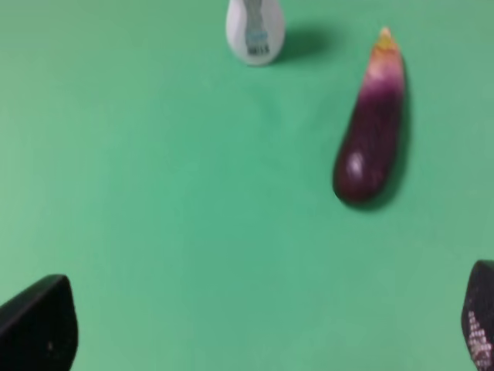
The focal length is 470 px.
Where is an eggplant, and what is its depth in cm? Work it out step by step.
Location: (370, 131)
Opposite edges: (352, 110), (399, 126)
Span in pixels = sqrt((399 - 352)^2 + (126 - 110)^2) = 50 px
Actual span: about 3.6 cm
Distance from the camera = focal length * actual span / span in pixels = 470 * 3.6 / 50 = 33.8 cm
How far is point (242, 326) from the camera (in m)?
0.334
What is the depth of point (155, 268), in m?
0.354
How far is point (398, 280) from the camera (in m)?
0.339
